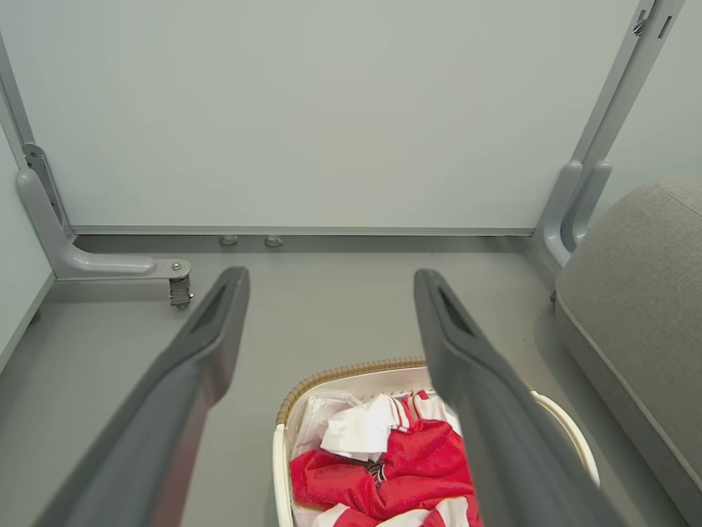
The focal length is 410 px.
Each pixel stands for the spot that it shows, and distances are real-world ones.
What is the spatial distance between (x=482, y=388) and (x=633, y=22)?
834mm

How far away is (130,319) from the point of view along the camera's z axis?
0.659 m

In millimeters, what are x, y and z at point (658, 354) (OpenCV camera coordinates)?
(361, 107, 496)

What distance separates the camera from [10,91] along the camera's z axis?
0.539m

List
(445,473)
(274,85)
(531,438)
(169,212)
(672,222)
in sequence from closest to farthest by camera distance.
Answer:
(531,438) < (445,473) < (672,222) < (274,85) < (169,212)

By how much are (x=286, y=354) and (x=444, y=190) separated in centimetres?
42.8

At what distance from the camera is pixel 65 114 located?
58.3cm

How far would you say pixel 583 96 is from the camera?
28.64 inches

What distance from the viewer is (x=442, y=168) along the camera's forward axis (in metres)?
0.766

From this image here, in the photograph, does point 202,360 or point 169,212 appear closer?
point 202,360

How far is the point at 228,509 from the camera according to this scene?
0.468 meters

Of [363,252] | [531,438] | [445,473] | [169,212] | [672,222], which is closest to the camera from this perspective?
[531,438]

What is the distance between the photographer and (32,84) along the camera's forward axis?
54.8 centimetres

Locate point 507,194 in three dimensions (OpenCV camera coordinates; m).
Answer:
(0.309, -0.137, 0.828)

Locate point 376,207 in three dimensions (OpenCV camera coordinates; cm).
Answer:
(4.9, -10.9, 79.3)

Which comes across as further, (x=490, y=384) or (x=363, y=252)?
(x=363, y=252)

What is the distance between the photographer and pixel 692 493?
46.4 cm

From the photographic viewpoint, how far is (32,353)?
0.584 metres

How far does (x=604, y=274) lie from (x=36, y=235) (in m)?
0.809

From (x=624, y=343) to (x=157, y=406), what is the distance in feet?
2.024

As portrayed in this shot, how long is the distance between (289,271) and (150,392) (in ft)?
2.440

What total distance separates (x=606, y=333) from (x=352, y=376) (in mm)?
359

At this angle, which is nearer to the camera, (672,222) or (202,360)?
(202,360)
